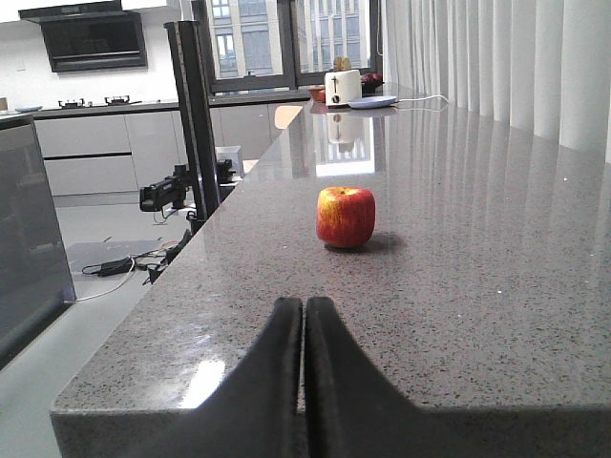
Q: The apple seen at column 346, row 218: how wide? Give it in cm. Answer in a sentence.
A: To grasp the apple seen at column 346, row 218, the gripper must open about 6.4 cm.
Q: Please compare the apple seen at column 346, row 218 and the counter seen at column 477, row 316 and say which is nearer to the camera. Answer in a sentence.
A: Checking the apple seen at column 346, row 218 against the counter seen at column 477, row 316, the one with less depth is the counter.
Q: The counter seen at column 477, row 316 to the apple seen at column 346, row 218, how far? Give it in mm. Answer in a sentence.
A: The Euclidean distance from the counter seen at column 477, row 316 to the apple seen at column 346, row 218 measures 177 mm.
